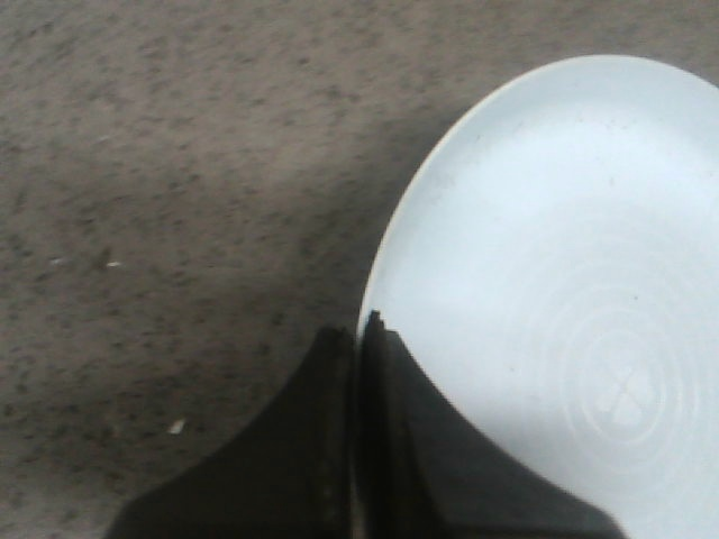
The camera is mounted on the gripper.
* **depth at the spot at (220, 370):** 0.17 meters
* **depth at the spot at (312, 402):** 0.09 meters
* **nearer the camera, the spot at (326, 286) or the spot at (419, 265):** The spot at (419, 265)
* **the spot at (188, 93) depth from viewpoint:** 0.19 meters
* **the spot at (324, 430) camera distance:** 0.08 meters
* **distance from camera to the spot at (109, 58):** 0.19 meters
